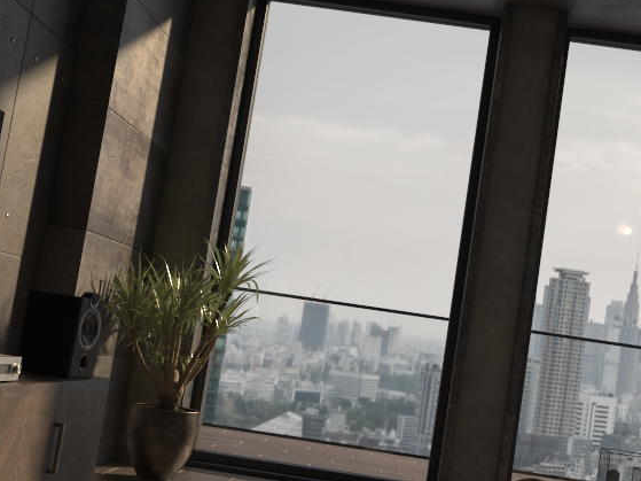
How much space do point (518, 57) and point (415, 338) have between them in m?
1.80

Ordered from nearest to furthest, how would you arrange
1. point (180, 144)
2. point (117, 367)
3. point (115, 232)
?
1. point (115, 232)
2. point (117, 367)
3. point (180, 144)

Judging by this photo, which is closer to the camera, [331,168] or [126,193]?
[126,193]

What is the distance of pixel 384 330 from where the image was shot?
20.2ft

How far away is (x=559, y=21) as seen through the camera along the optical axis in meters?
6.00

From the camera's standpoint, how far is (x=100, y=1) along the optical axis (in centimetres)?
503

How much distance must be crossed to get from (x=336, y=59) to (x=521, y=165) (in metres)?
1.37

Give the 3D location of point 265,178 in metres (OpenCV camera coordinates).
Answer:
(-0.34, -0.38, 6.35)

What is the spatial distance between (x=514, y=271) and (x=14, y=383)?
10.6 feet

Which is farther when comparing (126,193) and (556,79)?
(556,79)

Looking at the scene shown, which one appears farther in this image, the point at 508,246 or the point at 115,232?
the point at 508,246

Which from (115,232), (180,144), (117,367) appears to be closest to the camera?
(115,232)

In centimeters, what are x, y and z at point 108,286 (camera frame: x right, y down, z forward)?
(-110, 24, 536)

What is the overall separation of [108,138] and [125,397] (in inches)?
66.8

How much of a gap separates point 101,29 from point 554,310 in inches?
121

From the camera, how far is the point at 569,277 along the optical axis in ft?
20.0

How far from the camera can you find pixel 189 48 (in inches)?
244

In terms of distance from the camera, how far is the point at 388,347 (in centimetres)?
616

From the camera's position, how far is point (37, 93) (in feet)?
15.1

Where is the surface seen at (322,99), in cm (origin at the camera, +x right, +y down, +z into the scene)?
(2, -88, 637)

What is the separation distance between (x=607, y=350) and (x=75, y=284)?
3148mm

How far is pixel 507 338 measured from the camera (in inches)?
230

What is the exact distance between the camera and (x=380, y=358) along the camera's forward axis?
20.2 ft
